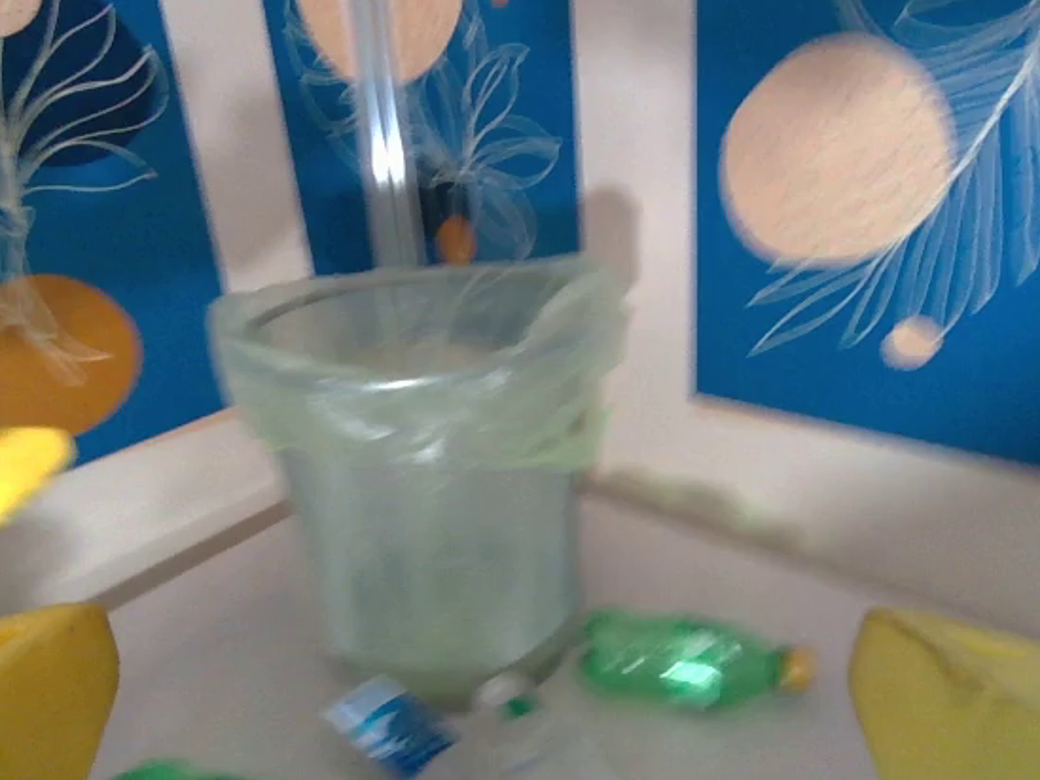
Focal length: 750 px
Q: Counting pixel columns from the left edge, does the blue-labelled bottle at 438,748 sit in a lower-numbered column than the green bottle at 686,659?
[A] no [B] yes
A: B
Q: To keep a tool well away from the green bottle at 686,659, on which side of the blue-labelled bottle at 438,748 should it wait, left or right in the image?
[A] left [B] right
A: A
